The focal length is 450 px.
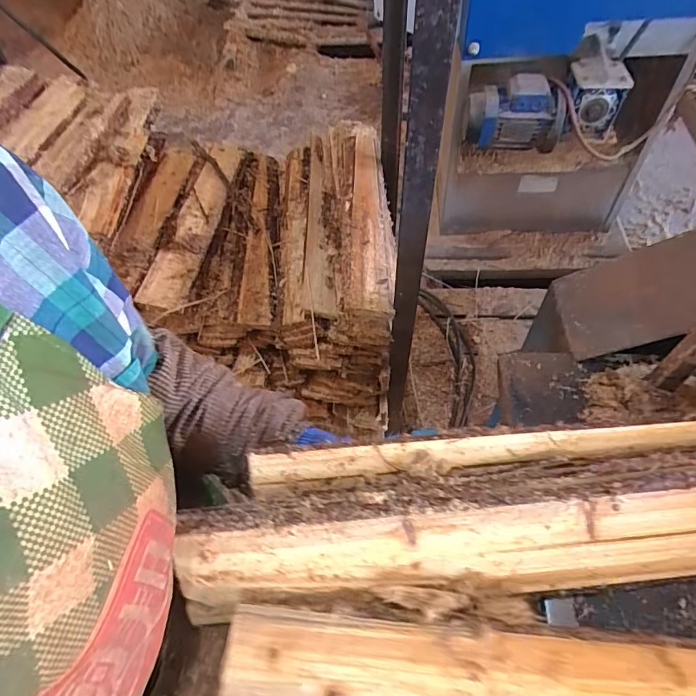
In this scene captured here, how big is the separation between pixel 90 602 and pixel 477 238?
5.513 feet

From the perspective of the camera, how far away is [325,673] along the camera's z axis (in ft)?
1.040

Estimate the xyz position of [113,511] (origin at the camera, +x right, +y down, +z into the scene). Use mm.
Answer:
(-116, 81, 224)

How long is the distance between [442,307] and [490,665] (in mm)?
1393

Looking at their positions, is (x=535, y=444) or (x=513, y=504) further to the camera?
(x=535, y=444)

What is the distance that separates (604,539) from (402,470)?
0.163 meters

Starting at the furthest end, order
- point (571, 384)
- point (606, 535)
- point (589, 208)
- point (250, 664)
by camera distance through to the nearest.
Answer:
point (589, 208)
point (571, 384)
point (606, 535)
point (250, 664)

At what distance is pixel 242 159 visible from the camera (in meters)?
1.057

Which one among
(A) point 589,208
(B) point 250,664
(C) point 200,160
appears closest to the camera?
(B) point 250,664

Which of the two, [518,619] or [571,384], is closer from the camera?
[518,619]

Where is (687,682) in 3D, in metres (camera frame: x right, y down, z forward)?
(0.238, 0.235, 0.317)

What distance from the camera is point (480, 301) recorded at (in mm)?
1591

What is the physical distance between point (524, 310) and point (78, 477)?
5.083 feet

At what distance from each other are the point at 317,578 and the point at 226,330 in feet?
1.826

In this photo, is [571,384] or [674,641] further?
[571,384]

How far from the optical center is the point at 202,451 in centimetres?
41.5

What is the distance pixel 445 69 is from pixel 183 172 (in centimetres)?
75.2

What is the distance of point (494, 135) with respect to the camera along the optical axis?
3.785ft

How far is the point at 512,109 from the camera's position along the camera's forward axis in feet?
3.622

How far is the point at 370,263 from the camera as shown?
0.768 meters

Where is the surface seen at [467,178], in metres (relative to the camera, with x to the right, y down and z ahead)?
(0.403, -0.572, 1.526)

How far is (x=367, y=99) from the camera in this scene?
2.604 meters

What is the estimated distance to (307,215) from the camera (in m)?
0.911
